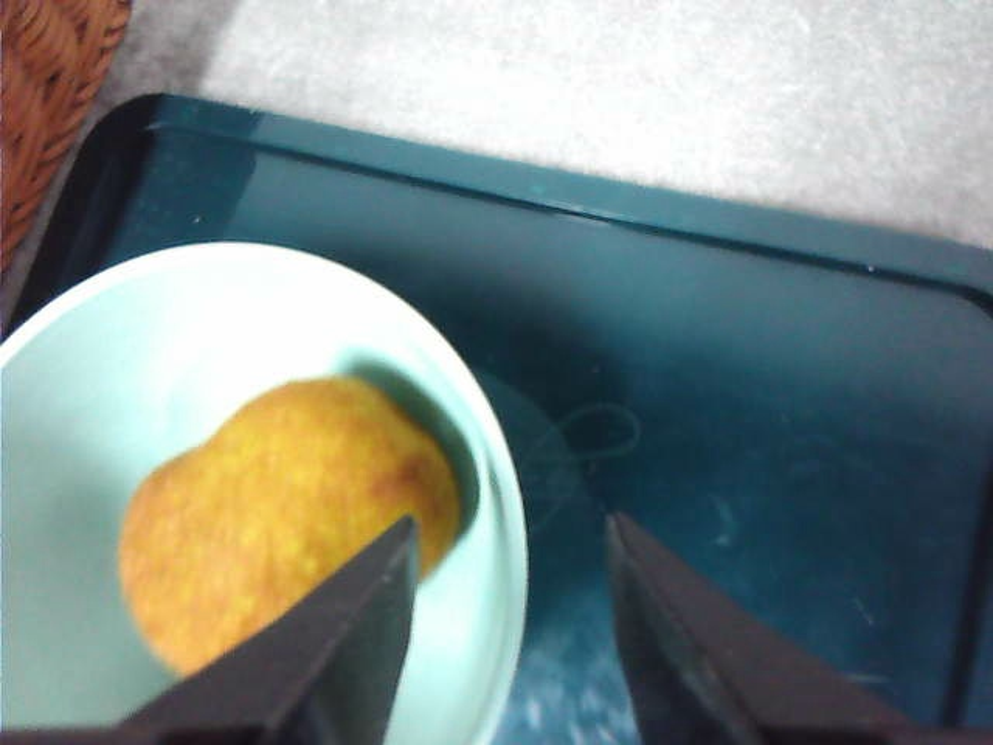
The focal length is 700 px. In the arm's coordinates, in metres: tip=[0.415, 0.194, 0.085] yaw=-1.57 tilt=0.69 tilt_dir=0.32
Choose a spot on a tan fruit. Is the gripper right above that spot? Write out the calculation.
Tan fruit: pixel (281, 520)
Spot straight below the gripper: (514, 538)
Error right in the image ≈ -0.045 m
Error up in the image ≈ 0.004 m
Image right, in the arm's axes = (cos(yaw), sin(yaw)) = (cos(-1.57), sin(-1.57)) = (0.001, -1.000)
Image up, in the arm's axes = (-sin(yaw), cos(yaw)) = (1.000, 0.001)
Move = error right × image right + error up × image up = -0.045 × (0.001, -1.000) + 0.004 × (1.000, 0.001) = (0.004, 0.045) m
New position = tip + move = (0.415, 0.194) + (0.004, 0.045) = (0.419, 0.239) m
Length of the move = √(0.004² + 0.045²) = 0.045 m
Lined up (within 0.02 m)? 0.045 ≥ 0.02, so no
